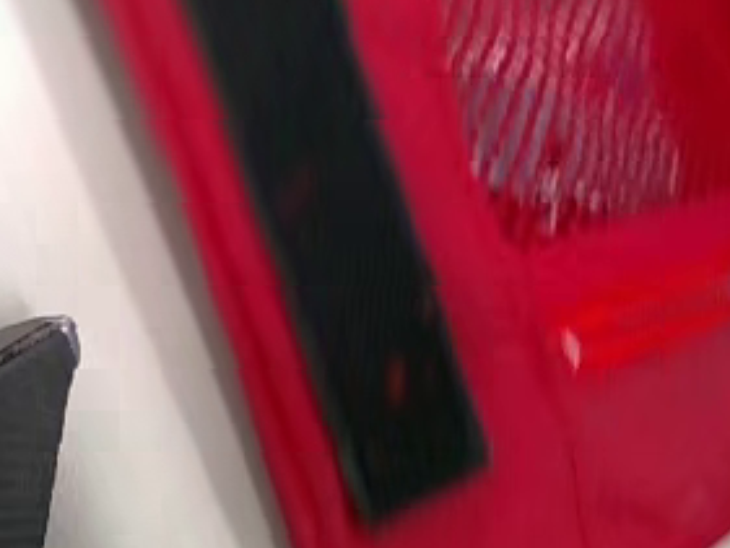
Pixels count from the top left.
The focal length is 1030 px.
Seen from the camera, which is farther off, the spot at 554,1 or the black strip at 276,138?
the spot at 554,1

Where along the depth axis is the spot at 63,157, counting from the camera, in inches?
4.4 inches

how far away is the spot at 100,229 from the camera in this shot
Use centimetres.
11.0 centimetres

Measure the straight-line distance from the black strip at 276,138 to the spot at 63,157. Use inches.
0.9 inches

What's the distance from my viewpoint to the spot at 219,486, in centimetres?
11.0 centimetres

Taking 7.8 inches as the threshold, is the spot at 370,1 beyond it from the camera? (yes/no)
no

